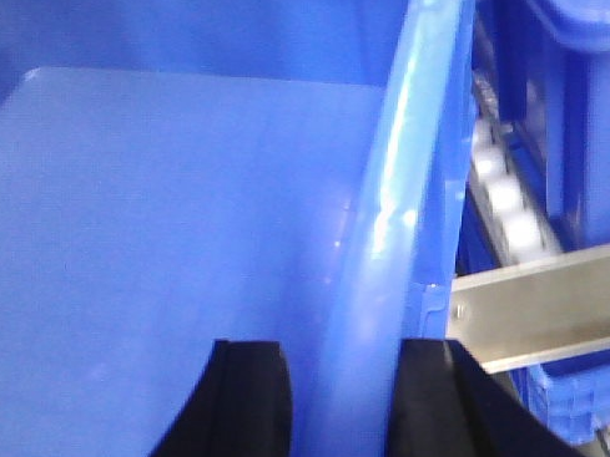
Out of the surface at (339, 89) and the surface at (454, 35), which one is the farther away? The surface at (339, 89).
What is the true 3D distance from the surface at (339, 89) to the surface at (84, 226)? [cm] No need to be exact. 17 centimeters.
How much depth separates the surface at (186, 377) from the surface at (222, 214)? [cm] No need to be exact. 5 centimeters.
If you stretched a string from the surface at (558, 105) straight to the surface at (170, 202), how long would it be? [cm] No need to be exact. 21 centimeters.
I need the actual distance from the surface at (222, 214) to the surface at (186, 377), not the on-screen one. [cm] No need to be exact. 9 centimeters.
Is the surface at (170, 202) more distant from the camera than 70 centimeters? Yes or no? No.
